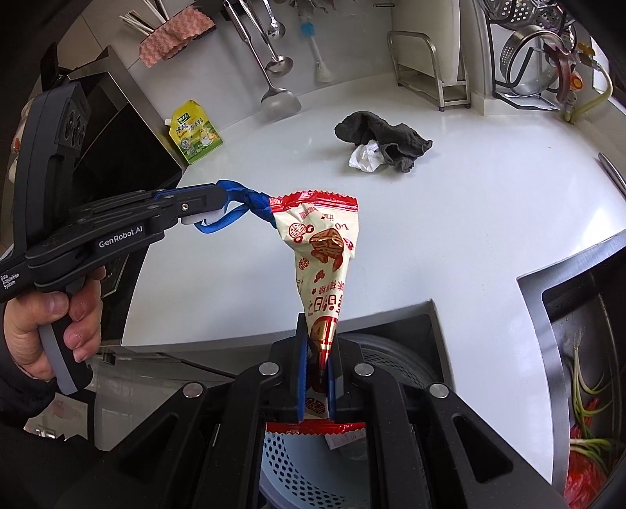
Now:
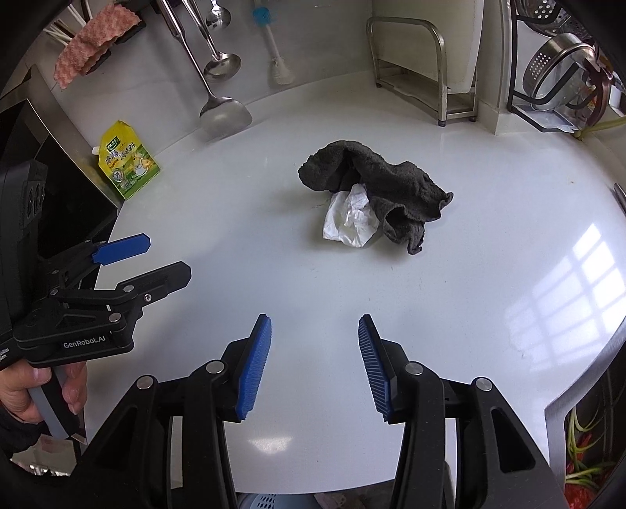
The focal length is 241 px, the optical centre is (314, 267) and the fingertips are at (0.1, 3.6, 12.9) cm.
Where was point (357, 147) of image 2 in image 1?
[369, 114]
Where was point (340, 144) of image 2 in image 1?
[359, 112]
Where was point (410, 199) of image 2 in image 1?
[405, 146]
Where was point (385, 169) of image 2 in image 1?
[387, 126]
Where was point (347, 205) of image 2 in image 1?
[364, 148]
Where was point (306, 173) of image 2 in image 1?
[339, 130]
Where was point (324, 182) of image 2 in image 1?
[350, 136]
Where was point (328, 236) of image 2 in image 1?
[351, 164]
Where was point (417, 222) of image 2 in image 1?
[407, 156]
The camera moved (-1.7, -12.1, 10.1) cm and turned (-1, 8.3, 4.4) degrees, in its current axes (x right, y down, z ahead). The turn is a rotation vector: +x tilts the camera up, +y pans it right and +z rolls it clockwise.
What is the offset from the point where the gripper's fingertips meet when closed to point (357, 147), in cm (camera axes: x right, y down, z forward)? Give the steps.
Same point in image 1: (369, 114)
Lens distortion: too large to triangulate
Depth ≈ 17.9 cm
Right of the camera ≈ 3.5 cm
Down from the camera ≈ -9.8 cm
From the fingertips = (right, down, depth) − fingertips = (3.5, -9.8, 17.9) − (0.1, 3.6, 12.9) = (3.4, -13.4, 5.0) cm
Between the fingers? no
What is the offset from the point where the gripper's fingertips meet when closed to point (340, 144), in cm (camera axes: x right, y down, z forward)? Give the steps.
Same point in image 1: (359, 112)
Lens distortion: too large to triangulate
Depth ≈ 18.2 cm
Right of the camera ≈ 2.1 cm
Down from the camera ≈ -10.2 cm
From the fingertips = (right, down, depth) − fingertips = (2.1, -10.2, 18.2) − (0.1, 3.6, 12.9) = (2.0, -13.8, 5.3) cm
Between the fingers? no
